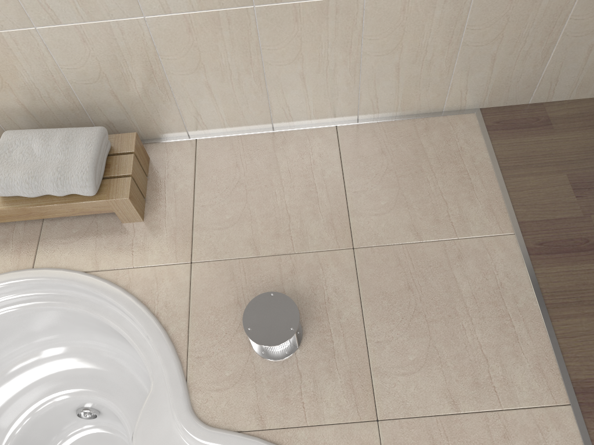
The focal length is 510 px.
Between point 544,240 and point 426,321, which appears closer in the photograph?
point 426,321

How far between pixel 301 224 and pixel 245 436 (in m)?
0.64

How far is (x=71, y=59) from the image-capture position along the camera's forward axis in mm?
1517

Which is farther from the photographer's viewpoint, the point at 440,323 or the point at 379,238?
the point at 379,238

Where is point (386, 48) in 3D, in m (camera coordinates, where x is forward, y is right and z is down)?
(1.56, 0.27, -0.53)

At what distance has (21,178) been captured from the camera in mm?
1509

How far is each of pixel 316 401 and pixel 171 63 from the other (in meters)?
1.06

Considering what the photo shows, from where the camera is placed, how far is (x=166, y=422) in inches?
54.8

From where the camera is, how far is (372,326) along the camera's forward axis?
4.73ft

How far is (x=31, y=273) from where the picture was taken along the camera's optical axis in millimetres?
1574

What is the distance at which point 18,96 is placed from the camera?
1626mm

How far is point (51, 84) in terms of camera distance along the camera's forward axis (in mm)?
1594

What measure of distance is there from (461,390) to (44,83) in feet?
4.94

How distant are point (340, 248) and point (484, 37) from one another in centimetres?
77

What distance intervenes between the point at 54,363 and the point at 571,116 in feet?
6.61

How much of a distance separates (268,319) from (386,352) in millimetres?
341

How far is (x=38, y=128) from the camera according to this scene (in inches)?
69.2

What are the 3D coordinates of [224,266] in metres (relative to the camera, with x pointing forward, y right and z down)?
(1.57, -0.22, 0.14)

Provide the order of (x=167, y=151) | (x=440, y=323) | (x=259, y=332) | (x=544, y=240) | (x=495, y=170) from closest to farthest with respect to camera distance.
(x=259, y=332), (x=440, y=323), (x=544, y=240), (x=495, y=170), (x=167, y=151)

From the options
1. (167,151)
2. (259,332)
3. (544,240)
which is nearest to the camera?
(259,332)

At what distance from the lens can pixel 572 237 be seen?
1544 millimetres

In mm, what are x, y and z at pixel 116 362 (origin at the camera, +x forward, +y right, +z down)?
(1820, -639, 496)

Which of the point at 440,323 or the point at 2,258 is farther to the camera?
the point at 2,258
